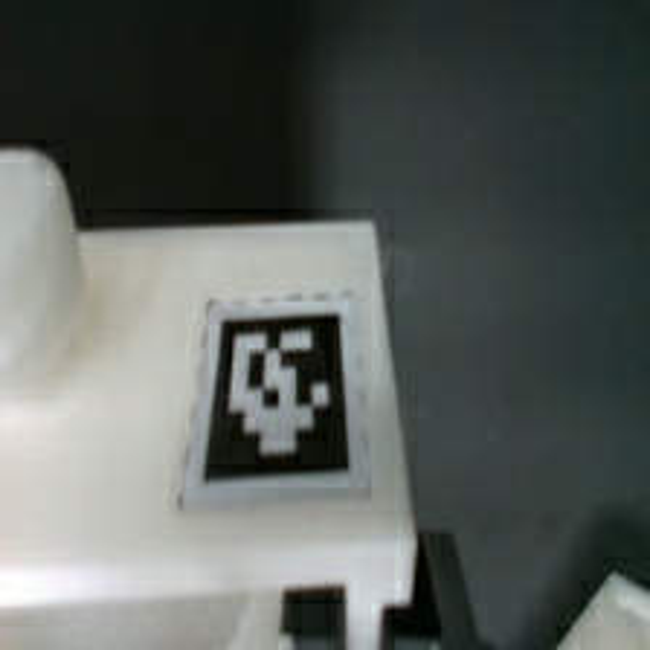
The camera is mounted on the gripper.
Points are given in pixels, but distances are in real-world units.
distance the spot at pixel column 407, row 190 to the spot at pixel column 369, row 56: 23mm
camera depth of the spot at pixel column 413, row 335: 137mm
measured distance the spot at pixel column 422, row 430 to the spot at pixel column 239, row 59: 87mm
which nearer the spot at pixel column 462, row 529 or the spot at pixel column 239, row 59: the spot at pixel column 239, row 59
real distance the spot at pixel column 358, row 155 to the spot at pixel column 413, row 335: 38mm
the spot at pixel column 407, row 190 distance from lens: 120mm
